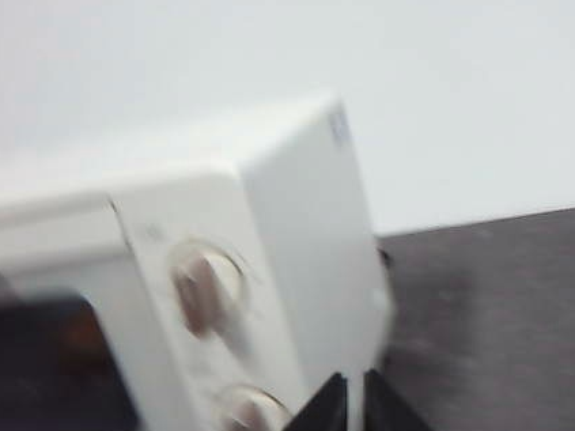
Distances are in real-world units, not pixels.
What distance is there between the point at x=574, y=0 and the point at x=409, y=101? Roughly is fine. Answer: Just about 19 cm.
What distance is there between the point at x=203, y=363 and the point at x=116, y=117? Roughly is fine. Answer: Just about 57 cm.
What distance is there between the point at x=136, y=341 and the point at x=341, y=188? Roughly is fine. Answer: Just about 16 cm.
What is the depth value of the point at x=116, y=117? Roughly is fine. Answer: I'd estimate 81 cm.
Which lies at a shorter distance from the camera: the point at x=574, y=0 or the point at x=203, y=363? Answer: Should be the point at x=203, y=363.
